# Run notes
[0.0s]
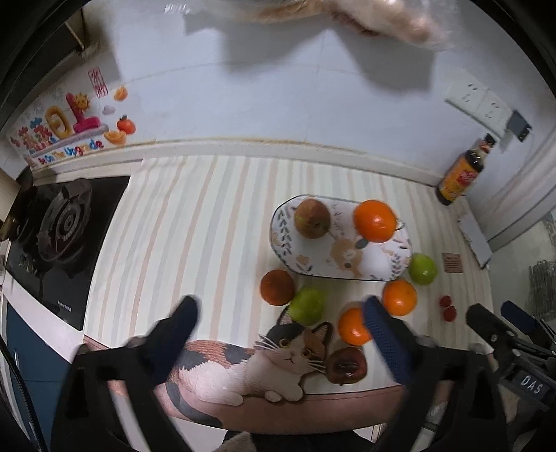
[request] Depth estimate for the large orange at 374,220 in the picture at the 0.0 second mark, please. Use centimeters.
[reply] roughly 32.5 centimeters
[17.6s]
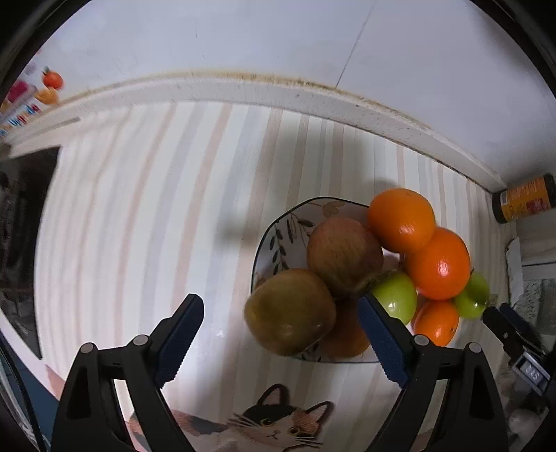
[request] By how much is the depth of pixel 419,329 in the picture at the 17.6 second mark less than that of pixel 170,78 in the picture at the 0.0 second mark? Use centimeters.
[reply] 10.4 centimeters
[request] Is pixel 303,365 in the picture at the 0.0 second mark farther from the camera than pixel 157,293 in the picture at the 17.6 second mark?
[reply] yes
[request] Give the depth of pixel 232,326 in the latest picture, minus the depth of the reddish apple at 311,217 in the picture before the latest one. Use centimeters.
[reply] -13.3 centimeters
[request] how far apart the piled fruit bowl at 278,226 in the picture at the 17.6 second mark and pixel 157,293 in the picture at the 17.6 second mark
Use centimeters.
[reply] roughly 14.2 centimeters
